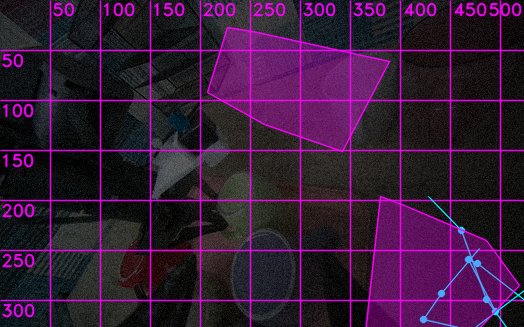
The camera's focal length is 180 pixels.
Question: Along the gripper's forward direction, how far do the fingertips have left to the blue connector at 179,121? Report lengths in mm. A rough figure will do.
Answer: 108 mm

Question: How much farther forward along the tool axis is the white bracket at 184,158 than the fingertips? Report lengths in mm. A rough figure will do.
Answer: 107 mm

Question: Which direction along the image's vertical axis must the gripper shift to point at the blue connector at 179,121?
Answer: up

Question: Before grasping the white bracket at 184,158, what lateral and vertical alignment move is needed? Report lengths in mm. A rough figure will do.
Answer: left: 73 mm, up: 6 mm

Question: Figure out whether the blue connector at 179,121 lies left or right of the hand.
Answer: left

